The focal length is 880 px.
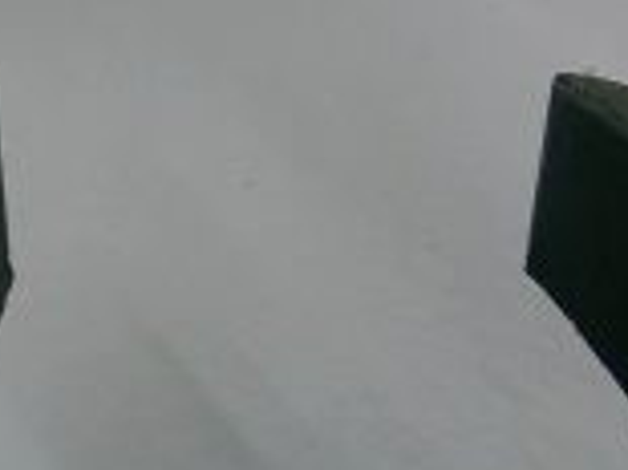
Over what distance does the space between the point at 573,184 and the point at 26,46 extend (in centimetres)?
14.3

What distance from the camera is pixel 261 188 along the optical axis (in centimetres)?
19.2

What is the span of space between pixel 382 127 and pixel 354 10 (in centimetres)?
3.9

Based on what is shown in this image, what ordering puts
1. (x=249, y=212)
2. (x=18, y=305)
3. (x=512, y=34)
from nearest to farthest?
(x=18, y=305)
(x=249, y=212)
(x=512, y=34)

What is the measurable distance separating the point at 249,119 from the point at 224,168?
0.051 feet

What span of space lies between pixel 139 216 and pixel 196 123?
1.12 inches

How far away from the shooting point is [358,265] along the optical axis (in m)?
0.186

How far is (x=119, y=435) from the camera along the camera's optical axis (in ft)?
0.514

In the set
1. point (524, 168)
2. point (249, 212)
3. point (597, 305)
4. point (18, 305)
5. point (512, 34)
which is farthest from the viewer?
point (512, 34)

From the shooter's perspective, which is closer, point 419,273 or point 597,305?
point 597,305

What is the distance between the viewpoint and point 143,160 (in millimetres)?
189

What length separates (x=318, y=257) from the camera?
0.609ft

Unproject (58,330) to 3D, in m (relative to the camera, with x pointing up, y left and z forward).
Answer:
(-0.018, 0.048, 0.164)

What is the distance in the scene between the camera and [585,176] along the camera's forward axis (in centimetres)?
9.9

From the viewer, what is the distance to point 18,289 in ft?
0.547

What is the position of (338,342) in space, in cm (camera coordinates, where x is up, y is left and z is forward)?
(-2.1, -0.4, 17.6)

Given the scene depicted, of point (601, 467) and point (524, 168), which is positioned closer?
point (601, 467)

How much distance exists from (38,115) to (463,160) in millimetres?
98

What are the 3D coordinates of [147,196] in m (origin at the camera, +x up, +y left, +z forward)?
(0.008, 0.036, 0.185)

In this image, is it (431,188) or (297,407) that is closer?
(297,407)

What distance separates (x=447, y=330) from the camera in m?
0.183

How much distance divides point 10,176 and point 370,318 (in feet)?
0.263

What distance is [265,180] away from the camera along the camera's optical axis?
7.61 inches
